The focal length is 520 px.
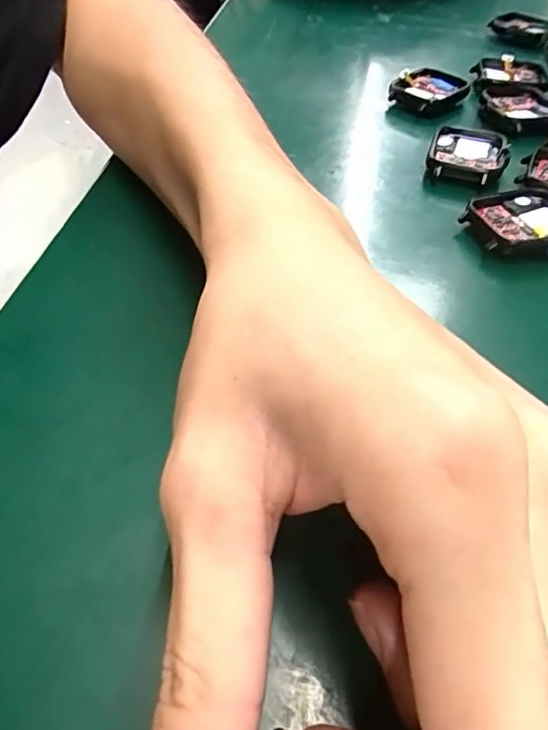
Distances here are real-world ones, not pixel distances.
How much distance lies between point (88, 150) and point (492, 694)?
1917mm

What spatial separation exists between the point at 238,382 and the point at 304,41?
1.265 feet

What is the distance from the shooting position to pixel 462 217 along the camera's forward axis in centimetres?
23.3

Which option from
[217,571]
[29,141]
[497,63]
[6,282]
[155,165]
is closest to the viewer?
[217,571]

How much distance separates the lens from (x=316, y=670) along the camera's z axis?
127 mm

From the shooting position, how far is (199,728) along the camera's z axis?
8.4 centimetres

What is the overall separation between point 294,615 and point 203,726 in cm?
5.1

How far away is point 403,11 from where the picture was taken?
43.9cm

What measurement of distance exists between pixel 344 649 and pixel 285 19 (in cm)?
47.0

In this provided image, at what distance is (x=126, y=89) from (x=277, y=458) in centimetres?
18.8

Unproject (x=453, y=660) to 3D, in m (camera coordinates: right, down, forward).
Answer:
(0.025, 0.042, 0.073)

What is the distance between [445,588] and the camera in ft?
0.239

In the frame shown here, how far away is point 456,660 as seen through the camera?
7.3cm

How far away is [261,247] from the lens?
0.453 ft

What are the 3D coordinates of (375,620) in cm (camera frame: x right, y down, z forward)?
(2.2, 5.6, 11.4)

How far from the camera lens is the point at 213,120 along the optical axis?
178 millimetres

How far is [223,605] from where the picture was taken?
9.4cm

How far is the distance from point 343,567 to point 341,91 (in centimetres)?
30.4

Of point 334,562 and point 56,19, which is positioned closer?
point 334,562

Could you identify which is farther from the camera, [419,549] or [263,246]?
[263,246]

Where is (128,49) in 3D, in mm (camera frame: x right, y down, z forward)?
(-63, -137, 226)

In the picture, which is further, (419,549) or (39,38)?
(39,38)

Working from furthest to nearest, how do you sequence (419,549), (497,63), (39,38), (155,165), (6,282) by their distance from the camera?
1. (6,282)
2. (497,63)
3. (39,38)
4. (155,165)
5. (419,549)
